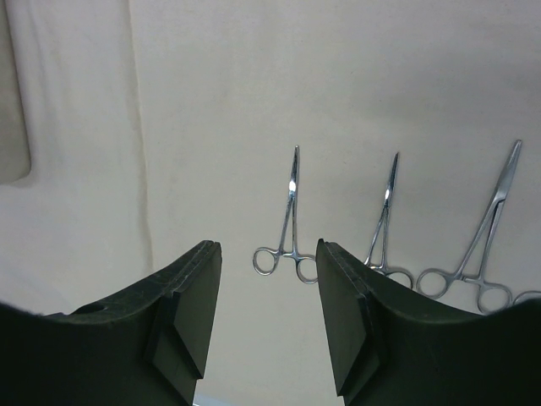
Operator: Which is farther out, the point at (x=315, y=52) or the point at (x=161, y=311)? Use a full sentence.
Robot: Measured from the camera, the farther of the point at (x=315, y=52) and the point at (x=161, y=311) is the point at (x=315, y=52).
Operator: From where this photo was taken, how far away is the point at (x=101, y=58)? No need to be exact. Use a full sentence.
Robot: The scene depth at the point at (x=101, y=58) is 293 mm.
Operator: What distance is the point at (x=483, y=51) from the camera at? No need to be exact. Use a full sentence.
Robot: Seen from the camera, the point at (x=483, y=51) lies at a depth of 212 mm.
Operator: Of the two, the point at (x=213, y=26) and the point at (x=18, y=119), which is closest to the camera? Use a full sentence.
Robot: Of the two, the point at (x=213, y=26) and the point at (x=18, y=119), the one nearest the camera is the point at (x=213, y=26).
Operator: How far is the point at (x=283, y=308) from me, looking through this camera? No need to be exact. Use a full sentence.
Robot: Along the camera's viewing axis, the point at (x=283, y=308) is 325 mm out.
